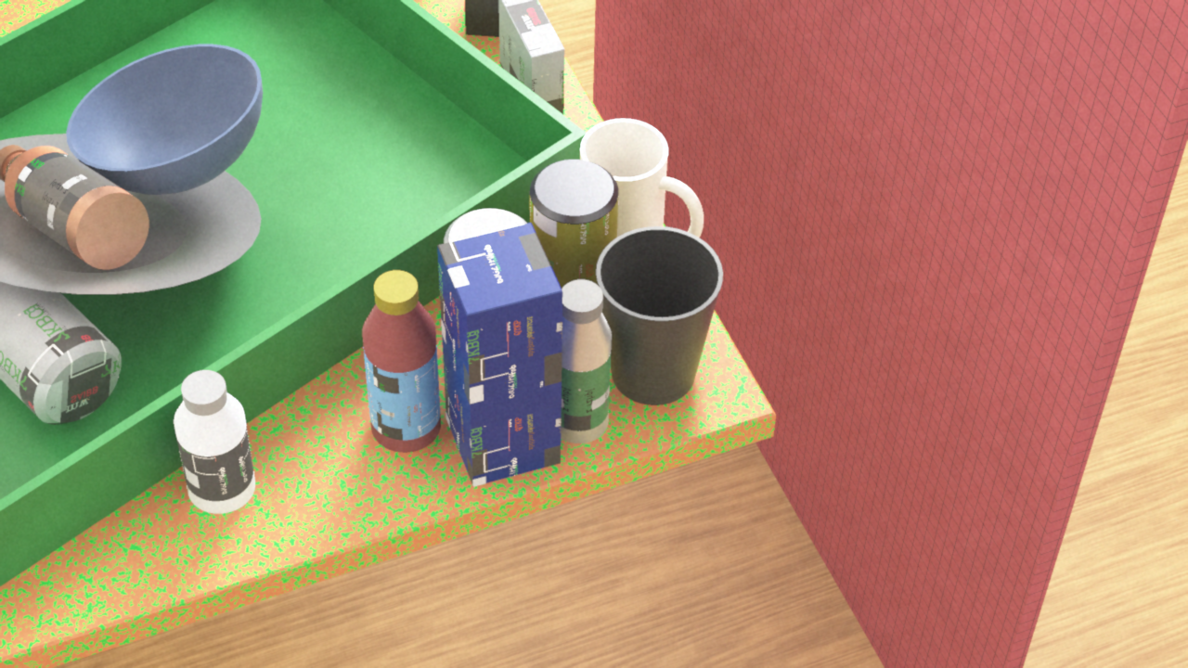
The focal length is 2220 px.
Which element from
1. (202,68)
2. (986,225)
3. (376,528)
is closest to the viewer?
(376,528)

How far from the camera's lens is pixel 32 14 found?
1933mm

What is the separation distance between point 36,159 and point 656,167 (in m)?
0.465

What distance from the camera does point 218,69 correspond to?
175.3cm

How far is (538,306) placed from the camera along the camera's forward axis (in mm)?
1484

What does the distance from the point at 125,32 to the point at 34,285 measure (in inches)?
14.69

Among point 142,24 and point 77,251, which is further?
point 142,24

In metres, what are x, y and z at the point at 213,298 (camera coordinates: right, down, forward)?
(-0.295, -0.028, 1.721)

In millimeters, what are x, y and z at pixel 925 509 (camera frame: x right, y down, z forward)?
(329, 174, 2197)

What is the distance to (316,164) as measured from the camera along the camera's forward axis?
5.961 feet

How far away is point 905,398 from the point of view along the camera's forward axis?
2.166 meters

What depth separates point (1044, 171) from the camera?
1765mm

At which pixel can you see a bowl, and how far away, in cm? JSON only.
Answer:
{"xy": [169, 119], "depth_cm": 176.5}

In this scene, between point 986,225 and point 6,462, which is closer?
point 6,462

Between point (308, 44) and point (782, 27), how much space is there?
0.518 metres

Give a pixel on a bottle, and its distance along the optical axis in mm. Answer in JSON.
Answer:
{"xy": [401, 366], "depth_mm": 1555}

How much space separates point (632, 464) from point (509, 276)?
0.217 metres

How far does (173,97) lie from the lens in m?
1.767

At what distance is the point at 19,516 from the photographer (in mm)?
1517
